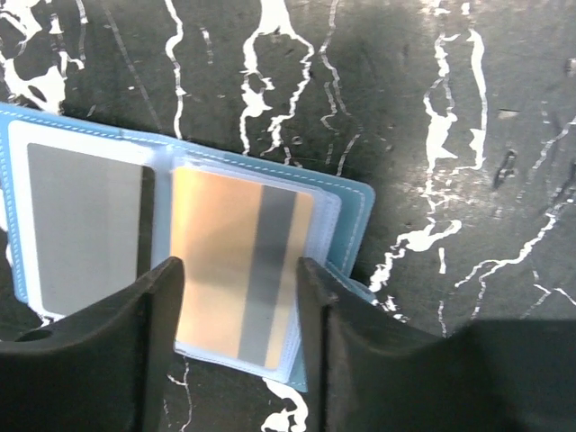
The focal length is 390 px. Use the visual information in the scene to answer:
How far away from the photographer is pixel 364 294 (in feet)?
0.542

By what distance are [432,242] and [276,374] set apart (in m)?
0.092

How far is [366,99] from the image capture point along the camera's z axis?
136 millimetres

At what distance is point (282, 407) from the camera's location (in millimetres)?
203

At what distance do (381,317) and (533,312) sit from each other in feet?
0.335

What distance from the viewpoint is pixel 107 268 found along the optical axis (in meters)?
0.170

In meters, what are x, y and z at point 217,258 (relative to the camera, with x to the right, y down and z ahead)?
(-0.029, 0.017, 0.157)

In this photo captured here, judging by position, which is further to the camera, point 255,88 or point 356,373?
point 255,88

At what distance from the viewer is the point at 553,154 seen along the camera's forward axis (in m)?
0.134

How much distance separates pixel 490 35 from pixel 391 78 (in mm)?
30

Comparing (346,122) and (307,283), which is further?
(346,122)

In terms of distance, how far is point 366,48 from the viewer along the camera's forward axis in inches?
5.11

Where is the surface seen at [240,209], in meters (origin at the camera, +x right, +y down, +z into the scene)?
(-0.018, -0.003, 0.146)

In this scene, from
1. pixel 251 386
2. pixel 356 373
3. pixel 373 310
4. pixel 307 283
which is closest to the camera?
pixel 356 373

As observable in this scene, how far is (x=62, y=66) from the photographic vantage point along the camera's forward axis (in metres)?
0.149

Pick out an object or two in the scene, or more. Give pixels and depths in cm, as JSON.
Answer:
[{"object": "orange card", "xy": [222, 261], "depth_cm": 15.7}, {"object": "grey card", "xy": [83, 229], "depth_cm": 16.3}, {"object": "open card holder", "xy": [2, 180], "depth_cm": 16.3}, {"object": "bench", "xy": [461, 108], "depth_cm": 13.3}]

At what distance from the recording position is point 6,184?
0.530ft

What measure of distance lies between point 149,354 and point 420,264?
0.107 metres
